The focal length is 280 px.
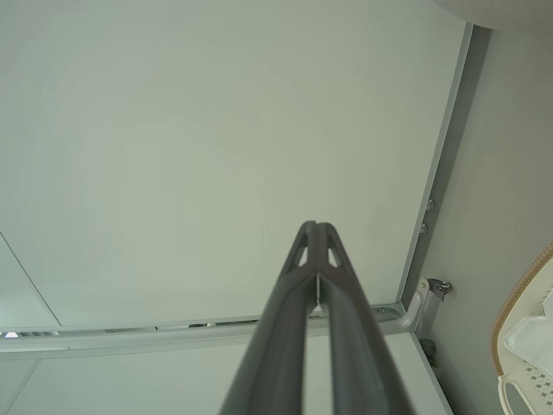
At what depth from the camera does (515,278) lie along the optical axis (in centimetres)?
53.5

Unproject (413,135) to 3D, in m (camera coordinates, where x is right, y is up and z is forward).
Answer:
(0.342, 0.180, 0.669)

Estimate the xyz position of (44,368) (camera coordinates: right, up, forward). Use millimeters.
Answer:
(-621, -431, 796)

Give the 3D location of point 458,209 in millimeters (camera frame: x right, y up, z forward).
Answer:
(498, -6, 724)

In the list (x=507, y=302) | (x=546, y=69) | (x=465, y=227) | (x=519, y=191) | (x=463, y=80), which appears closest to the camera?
(x=507, y=302)

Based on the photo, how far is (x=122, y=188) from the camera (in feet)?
2.404

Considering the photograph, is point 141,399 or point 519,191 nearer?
point 519,191

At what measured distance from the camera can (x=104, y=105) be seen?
63.7 cm

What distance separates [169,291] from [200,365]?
0.765 feet

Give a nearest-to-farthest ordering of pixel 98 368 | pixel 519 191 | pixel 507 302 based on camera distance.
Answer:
pixel 507 302, pixel 519 191, pixel 98 368

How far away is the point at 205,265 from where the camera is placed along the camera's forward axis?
85.7 cm

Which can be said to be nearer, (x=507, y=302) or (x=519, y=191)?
(x=507, y=302)

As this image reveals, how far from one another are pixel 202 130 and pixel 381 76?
0.420m

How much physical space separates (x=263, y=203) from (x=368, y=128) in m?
0.333

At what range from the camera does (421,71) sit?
594 mm

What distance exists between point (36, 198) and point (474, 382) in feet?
3.886

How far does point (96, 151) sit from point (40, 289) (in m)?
0.500

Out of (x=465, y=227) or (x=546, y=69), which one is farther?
(x=465, y=227)

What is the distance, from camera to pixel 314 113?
2.148 feet

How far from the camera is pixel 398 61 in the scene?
0.588m

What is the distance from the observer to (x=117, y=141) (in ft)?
2.217

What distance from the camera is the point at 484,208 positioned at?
62.1 centimetres

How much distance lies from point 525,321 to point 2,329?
1.289 meters
